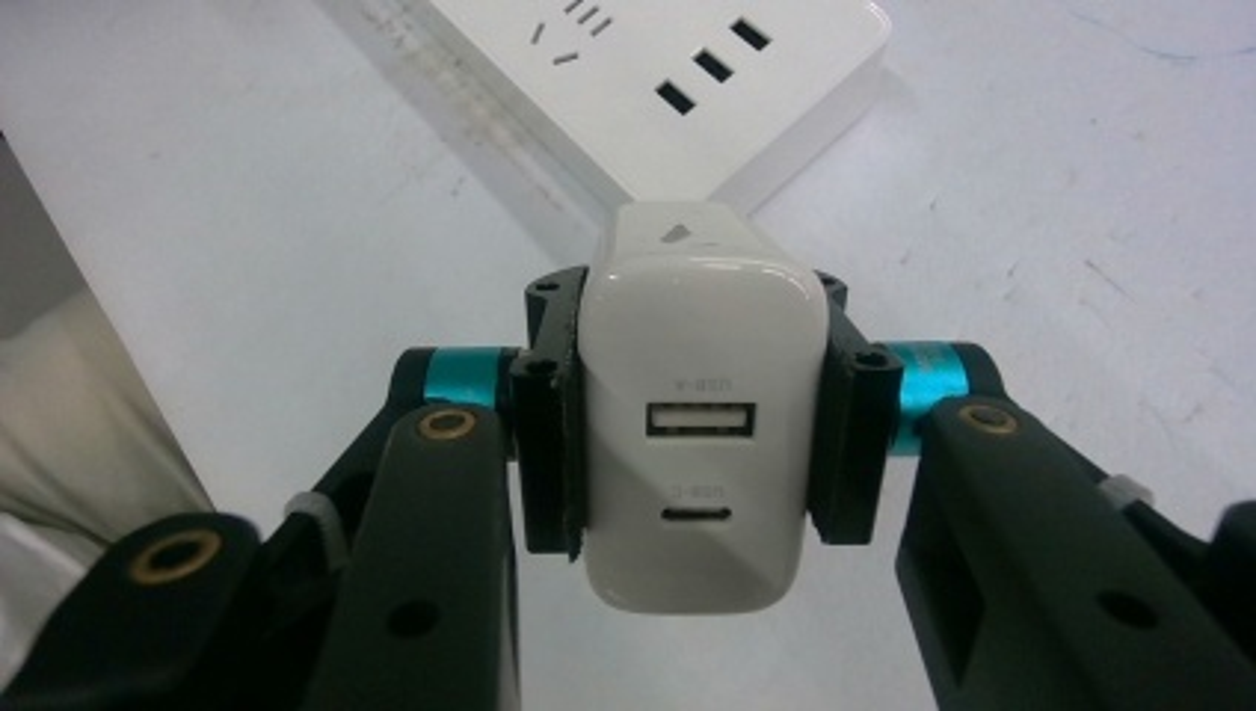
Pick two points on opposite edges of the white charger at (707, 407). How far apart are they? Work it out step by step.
Real span ≈ 3.2 cm
Edge pixels: (588, 407), (813, 407)
Span in pixels = 813 - 588 = 225 px
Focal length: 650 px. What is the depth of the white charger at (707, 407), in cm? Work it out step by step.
Distance from the camera = focal length · real span / span in pixels = 650 · 3.2 / 225 = 9.2 cm
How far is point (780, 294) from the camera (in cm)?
8.6
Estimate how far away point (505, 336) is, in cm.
19.9
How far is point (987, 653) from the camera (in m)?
0.060
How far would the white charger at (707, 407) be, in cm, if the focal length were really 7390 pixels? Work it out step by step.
Distance from the camera = focal length · real span / span in pixels = 7390 · 3.2 / 225 = 105.1 cm
